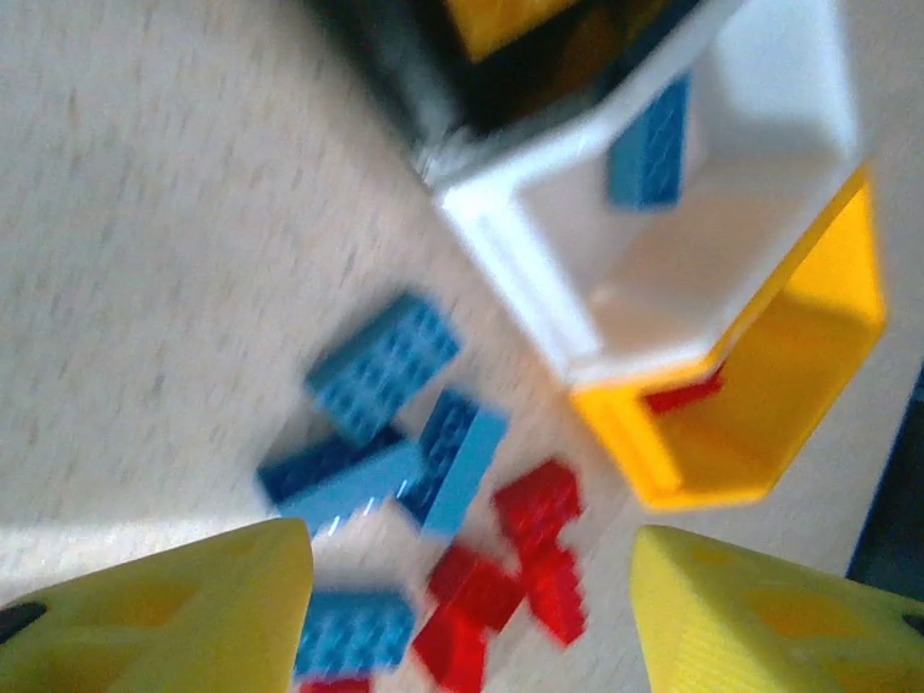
Suppose someone stood far beyond both objects, looking straight back toward the camera. Which would be farther from them, the red lego @ column 679, row 396 or the blue legos? the blue legos
Sweeping the red lego @ column 679, row 396 closer to the blue legos: fingers go on which side of the red lego @ column 679, row 396, left or right, in the camera view? right
If the blue legos stays put and the red lego @ column 679, row 396 is nudged so they touch, which way is the red lego @ column 679, row 396 nudged, left or right, as the camera sees it? left
Suppose a sound pulse were emitted from the camera. Which would it hit sooner, the red lego @ column 679, row 396 or the blue legos? the blue legos
Is it true that the part of the yellow bin @ column 809, row 390 is anywhere but the left half of the image? yes
Suppose a fan blew on the yellow bin @ column 809, row 390 from the side that faces away from the centre of the picture. Which way would it get pushed, right or left? left
